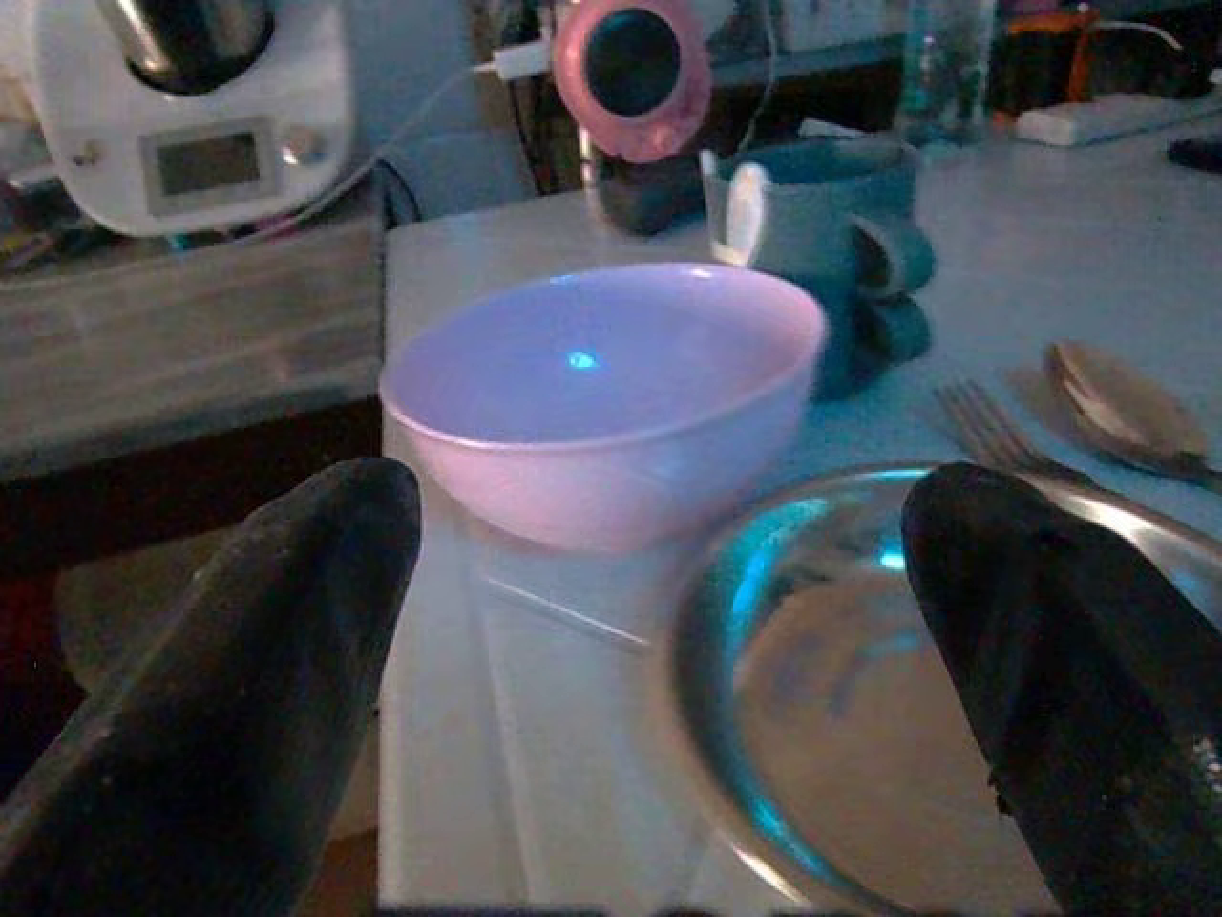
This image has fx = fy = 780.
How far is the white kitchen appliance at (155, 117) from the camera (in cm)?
67.3
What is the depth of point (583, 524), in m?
0.24
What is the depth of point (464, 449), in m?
0.22
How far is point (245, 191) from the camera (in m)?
0.70
